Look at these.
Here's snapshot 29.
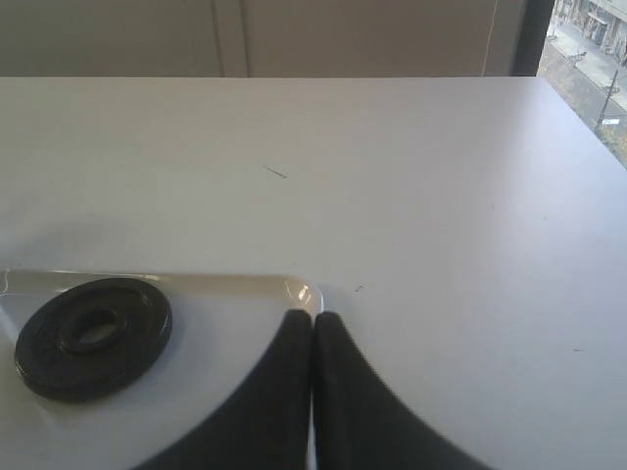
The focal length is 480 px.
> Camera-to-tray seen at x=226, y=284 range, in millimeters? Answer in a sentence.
The estimated depth of the tray seen at x=226, y=284 from the camera is 371 millimetres.
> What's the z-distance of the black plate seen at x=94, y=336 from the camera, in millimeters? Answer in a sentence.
Measured from the camera, the black plate seen at x=94, y=336 is 332 millimetres away.
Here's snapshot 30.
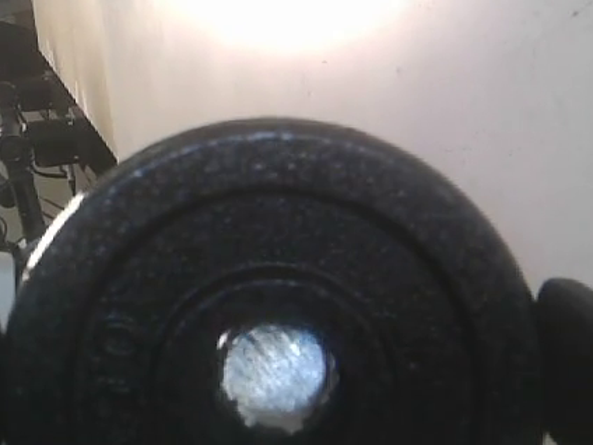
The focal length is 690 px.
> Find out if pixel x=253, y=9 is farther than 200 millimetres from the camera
Yes.
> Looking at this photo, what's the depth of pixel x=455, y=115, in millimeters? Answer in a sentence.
Measured from the camera, pixel x=455, y=115 is 268 millimetres away.
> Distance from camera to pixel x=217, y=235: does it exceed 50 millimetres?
Yes.
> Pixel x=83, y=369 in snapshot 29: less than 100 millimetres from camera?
No.
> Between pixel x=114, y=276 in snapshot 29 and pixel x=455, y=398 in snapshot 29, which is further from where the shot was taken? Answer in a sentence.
Measured from the camera, the farther of pixel x=455, y=398 in snapshot 29 and pixel x=114, y=276 in snapshot 29 is pixel x=114, y=276 in snapshot 29.
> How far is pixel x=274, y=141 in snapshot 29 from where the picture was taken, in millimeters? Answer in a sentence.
The image puts pixel x=274, y=141 in snapshot 29 at a depth of 575 millimetres.
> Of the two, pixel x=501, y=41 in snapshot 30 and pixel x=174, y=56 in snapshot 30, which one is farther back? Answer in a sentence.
Of the pair pixel x=501, y=41 in snapshot 30 and pixel x=174, y=56 in snapshot 30, the one farther out is pixel x=174, y=56 in snapshot 30.
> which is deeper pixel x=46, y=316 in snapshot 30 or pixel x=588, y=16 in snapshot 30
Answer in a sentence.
Between pixel x=46, y=316 in snapshot 30 and pixel x=588, y=16 in snapshot 30, the one lying at greater depth is pixel x=588, y=16 in snapshot 30.
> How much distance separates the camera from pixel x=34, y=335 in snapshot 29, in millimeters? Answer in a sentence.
Relative to the camera, pixel x=34, y=335 in snapshot 29 sits at a depth of 318 millimetres.
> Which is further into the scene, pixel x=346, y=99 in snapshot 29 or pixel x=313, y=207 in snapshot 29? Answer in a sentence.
When pixel x=346, y=99 in snapshot 29 and pixel x=313, y=207 in snapshot 29 are compared by camera distance, the farther is pixel x=346, y=99 in snapshot 29.
